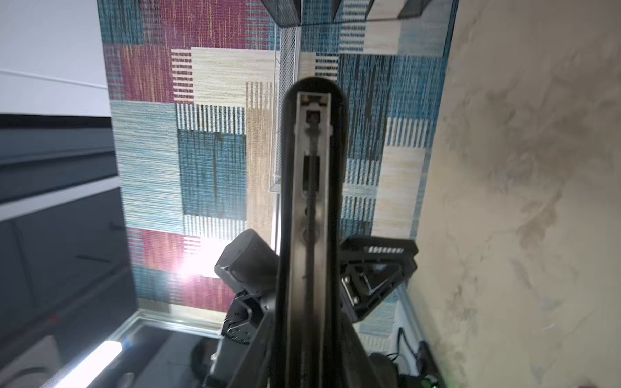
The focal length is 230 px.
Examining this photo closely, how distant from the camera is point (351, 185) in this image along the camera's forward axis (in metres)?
0.683

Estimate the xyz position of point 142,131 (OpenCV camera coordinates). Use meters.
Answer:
(-0.512, -0.179, 0.689)

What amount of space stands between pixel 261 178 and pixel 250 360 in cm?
65.3

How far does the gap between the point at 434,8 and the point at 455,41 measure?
5.27 inches

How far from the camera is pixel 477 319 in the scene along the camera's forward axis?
0.347 meters

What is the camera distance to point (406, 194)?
2.205ft

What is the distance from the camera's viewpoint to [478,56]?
40.0 centimetres

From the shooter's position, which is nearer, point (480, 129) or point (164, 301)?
point (480, 129)

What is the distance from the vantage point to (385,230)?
0.707 m

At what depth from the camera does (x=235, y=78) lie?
634 millimetres

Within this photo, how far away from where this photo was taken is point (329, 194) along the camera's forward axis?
84mm

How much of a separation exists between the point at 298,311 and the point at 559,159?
0.319 metres

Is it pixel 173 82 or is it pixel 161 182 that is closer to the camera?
pixel 173 82

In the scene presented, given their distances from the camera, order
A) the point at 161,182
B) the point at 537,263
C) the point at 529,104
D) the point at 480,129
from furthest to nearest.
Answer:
the point at 161,182 → the point at 480,129 → the point at 529,104 → the point at 537,263

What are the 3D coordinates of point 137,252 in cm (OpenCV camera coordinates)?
(-60.3, 18.9, 78.9)

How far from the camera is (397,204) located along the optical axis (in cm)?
68.2

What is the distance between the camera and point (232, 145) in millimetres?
680

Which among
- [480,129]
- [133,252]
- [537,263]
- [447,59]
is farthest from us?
[133,252]

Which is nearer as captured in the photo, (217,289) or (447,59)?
(447,59)

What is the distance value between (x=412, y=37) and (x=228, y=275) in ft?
2.115

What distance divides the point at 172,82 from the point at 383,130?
0.608m

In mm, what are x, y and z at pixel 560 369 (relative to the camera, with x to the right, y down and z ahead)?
(237, 156, 228)

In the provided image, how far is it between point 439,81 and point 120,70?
883mm
